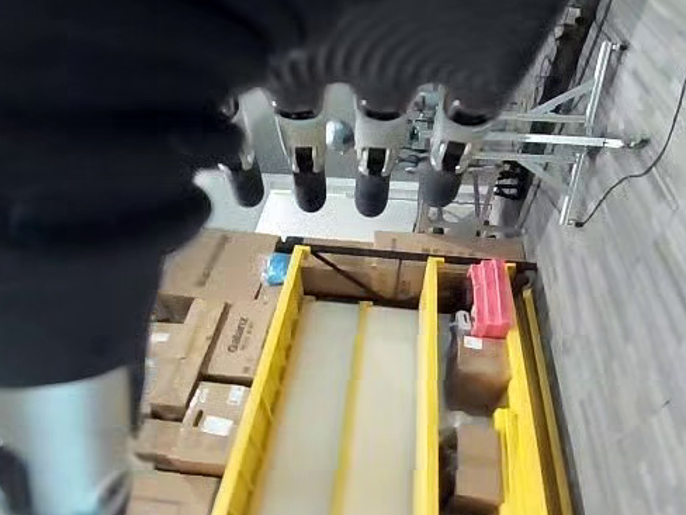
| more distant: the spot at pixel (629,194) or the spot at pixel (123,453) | spot at pixel (629,194) |
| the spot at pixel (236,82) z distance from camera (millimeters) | 64 |
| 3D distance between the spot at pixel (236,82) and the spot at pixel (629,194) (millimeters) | 1873 |
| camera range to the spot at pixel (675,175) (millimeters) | 1414 |
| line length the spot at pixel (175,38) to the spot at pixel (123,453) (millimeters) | 73 |
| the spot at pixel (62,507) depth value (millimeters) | 77 |
